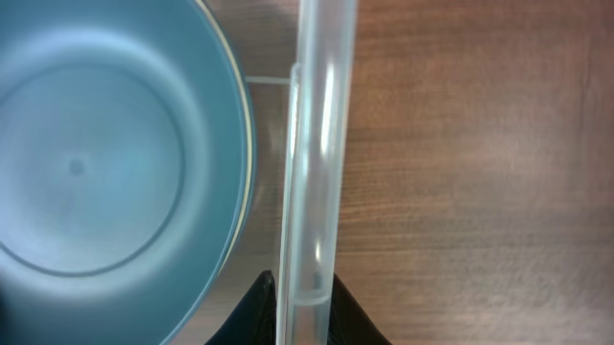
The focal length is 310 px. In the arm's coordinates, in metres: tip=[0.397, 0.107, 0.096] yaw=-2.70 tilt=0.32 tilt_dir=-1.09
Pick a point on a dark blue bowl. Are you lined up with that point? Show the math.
Dark blue bowl: pixel (129, 140)
Where the gripper would land: (307, 206)
Error right in the image ≈ -0.108 m
Error up in the image ≈ 0.042 m
Image right, in the arm's axes = (cos(yaw), sin(yaw)) = (cos(-2.70), sin(-2.70)) = (-0.904, -0.427)
Image up, in the arm's axes = (-sin(yaw), cos(yaw)) = (0.427, -0.904)
Move = error right × image right + error up × image up = -0.108 × (-0.904, -0.427) + 0.042 × (0.427, -0.904) = (0.116, 0.008) m
Goal = tip + move = (0.397, 0.107) + (0.116, 0.008) = (0.513, 0.115) m
Length of the move = √(0.116² + 0.008²) = 0.116 m
Lined up (within 0.02 m)? 0.116 ≥ 0.02, so no
